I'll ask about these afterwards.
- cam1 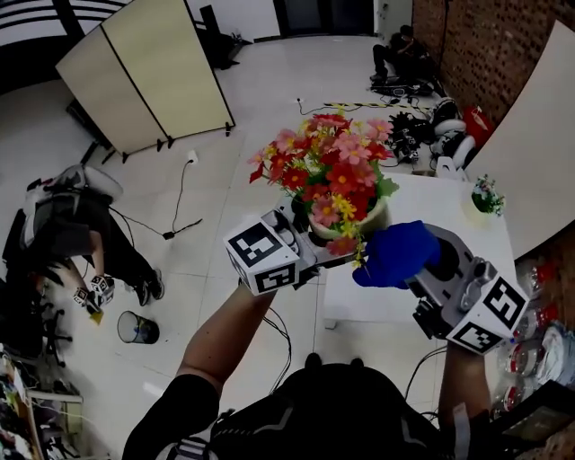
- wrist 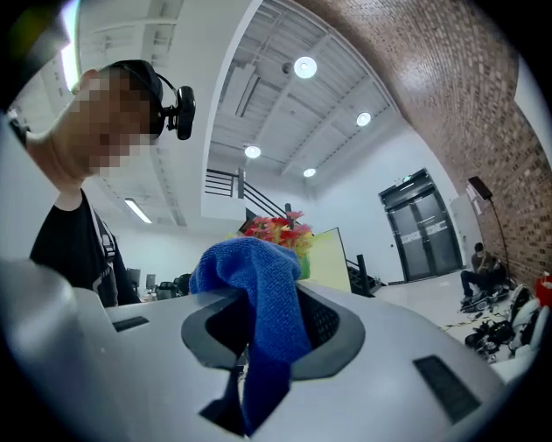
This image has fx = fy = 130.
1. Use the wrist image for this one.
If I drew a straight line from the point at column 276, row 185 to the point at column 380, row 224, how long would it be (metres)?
4.51 m
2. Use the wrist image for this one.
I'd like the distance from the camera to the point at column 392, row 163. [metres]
3.54 m
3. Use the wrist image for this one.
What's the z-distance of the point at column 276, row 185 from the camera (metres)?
5.98 m
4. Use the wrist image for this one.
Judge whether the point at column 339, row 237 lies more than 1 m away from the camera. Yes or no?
yes
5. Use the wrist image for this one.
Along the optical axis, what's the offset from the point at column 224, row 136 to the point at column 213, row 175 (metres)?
-0.71 m
